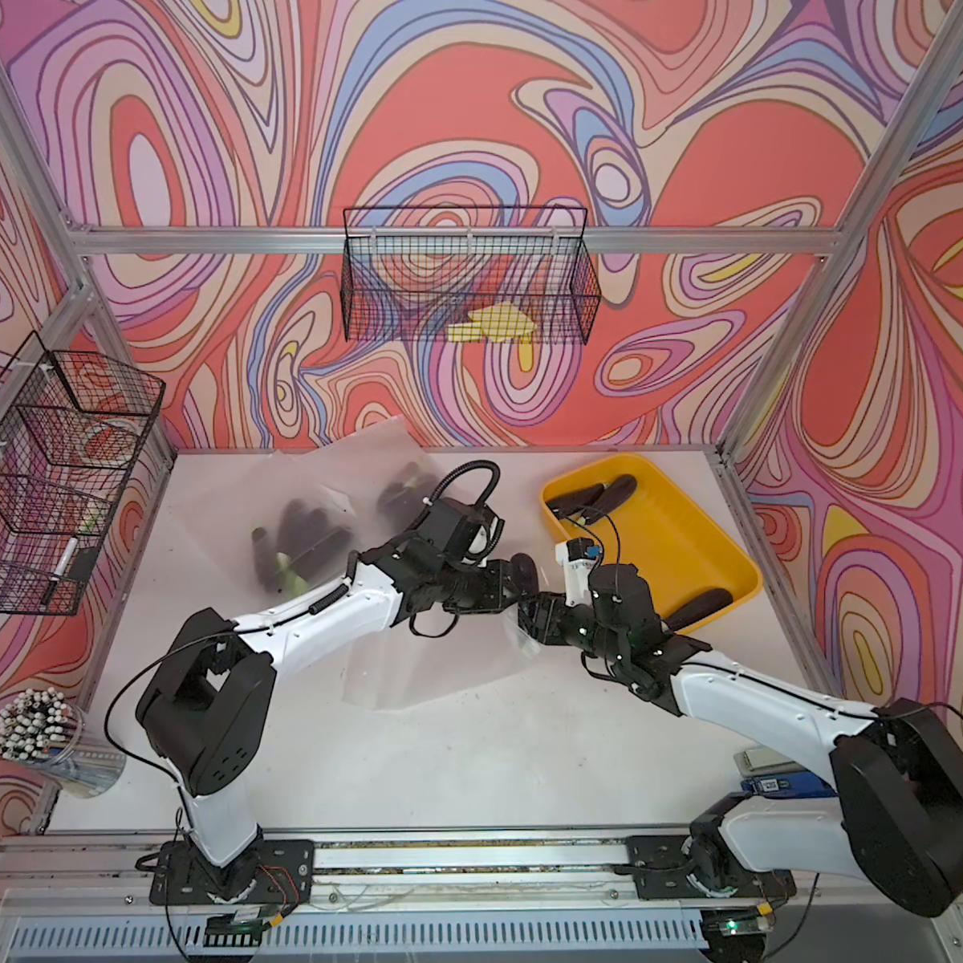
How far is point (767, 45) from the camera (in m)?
0.75
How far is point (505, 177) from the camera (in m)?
0.87
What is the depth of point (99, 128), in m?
0.81
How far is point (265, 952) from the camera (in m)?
0.70
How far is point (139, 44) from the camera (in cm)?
74.3
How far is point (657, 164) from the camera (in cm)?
85.8
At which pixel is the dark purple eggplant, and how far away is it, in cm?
(264, 564), 101.9 cm
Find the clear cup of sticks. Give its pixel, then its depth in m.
(43, 729), 0.693 m
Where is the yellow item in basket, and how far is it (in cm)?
(496, 323), 92.7 cm
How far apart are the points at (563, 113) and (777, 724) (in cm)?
79.9
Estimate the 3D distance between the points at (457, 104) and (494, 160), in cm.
9.0
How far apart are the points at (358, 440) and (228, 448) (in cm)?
28.5
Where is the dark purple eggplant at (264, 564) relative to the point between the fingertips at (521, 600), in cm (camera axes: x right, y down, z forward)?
-41.4, -3.4, 18.1
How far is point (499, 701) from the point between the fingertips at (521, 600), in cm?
17.4
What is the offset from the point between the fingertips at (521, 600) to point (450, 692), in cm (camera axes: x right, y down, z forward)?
-9.8, 15.0, 6.2
